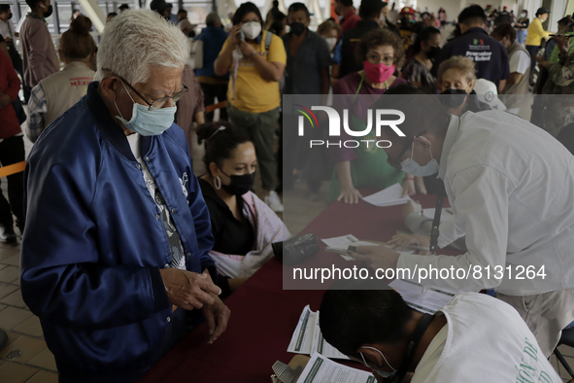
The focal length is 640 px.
the person wearing black face mask at (236, 205) / the eyeglasses at (154, 102) distance:
1.1 m.
the printed document at (311, 337) depth (from camera):
1.9 m.
